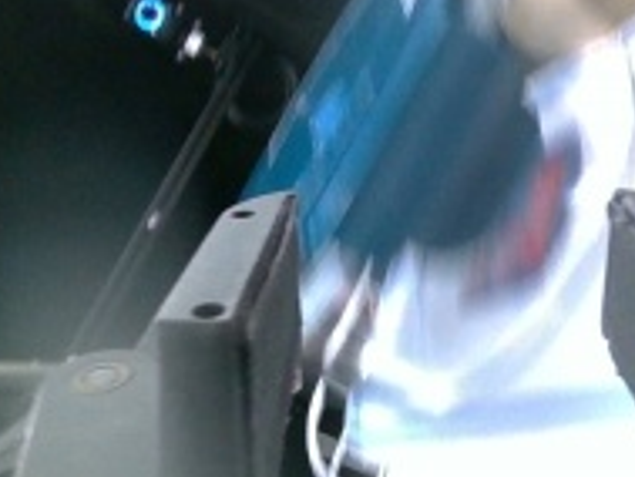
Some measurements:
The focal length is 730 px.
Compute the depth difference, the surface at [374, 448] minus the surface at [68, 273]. -111 centimeters
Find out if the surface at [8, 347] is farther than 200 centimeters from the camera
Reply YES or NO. NO
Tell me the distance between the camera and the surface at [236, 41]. 161 centimeters
